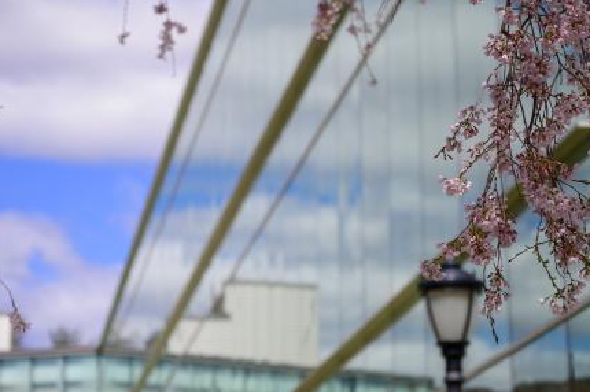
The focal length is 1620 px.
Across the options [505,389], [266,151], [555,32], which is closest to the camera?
[555,32]

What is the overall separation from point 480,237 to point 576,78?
1.88ft

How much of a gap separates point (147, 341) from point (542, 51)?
32.9 m

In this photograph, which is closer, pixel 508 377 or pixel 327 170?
pixel 508 377

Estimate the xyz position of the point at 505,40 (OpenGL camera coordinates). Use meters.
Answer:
(0.63, 0.47, -4.87)

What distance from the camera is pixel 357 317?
16.3m

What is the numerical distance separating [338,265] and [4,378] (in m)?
29.6

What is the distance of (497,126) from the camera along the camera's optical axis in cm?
496

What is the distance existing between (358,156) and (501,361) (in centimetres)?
526

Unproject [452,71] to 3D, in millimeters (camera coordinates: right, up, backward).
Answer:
(1230, 972, -12693)

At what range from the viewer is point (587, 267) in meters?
5.00

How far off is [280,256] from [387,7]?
21.7ft

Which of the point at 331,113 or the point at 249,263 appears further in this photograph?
the point at 249,263

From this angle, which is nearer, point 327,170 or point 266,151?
point 327,170

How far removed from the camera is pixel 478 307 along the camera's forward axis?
976cm

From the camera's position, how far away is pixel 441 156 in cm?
1239

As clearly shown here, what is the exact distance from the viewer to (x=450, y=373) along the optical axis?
382 inches

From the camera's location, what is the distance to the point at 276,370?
21.4 metres

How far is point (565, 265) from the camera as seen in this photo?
16.4 ft

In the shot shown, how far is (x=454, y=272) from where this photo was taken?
921cm

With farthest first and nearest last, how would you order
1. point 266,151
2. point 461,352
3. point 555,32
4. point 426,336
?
point 266,151 > point 426,336 > point 461,352 > point 555,32

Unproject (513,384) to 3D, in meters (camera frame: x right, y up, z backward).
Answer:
(1.48, -1.28, -11.00)

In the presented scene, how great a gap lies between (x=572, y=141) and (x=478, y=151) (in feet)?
15.7
